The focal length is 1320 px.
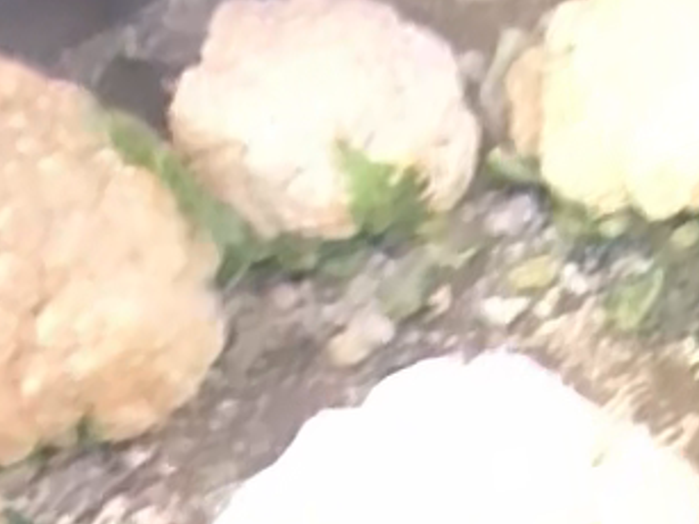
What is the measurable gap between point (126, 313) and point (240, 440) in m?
0.111

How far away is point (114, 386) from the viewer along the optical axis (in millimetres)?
621

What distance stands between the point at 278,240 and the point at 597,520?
12.56 inches

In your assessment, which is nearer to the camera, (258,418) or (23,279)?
(23,279)

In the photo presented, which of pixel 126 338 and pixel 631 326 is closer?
pixel 126 338

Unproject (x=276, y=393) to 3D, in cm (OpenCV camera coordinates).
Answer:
(-3.8, 6.8, 69.4)

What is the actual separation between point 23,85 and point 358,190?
17.2 centimetres

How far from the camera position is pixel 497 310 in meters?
0.725

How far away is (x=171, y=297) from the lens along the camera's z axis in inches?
24.32

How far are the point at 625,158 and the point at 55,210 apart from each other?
29.6cm

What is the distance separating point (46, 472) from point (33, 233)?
131mm

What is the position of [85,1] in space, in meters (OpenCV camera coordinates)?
(-0.214, -0.212, 1.114)

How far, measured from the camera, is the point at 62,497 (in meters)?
0.671

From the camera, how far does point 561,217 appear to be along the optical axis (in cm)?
75.8

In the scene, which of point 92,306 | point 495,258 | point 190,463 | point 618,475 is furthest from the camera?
point 495,258

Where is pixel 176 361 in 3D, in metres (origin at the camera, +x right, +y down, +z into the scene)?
(-0.081, 0.047, 0.635)

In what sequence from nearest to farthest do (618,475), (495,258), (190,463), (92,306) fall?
(618,475)
(92,306)
(190,463)
(495,258)

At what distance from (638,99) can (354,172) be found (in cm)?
15.8

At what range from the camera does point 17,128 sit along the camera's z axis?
0.621 meters

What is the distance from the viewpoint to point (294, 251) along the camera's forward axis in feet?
2.377

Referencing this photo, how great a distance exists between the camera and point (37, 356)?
1.954 ft

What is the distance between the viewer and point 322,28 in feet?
2.328

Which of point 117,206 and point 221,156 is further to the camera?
point 221,156
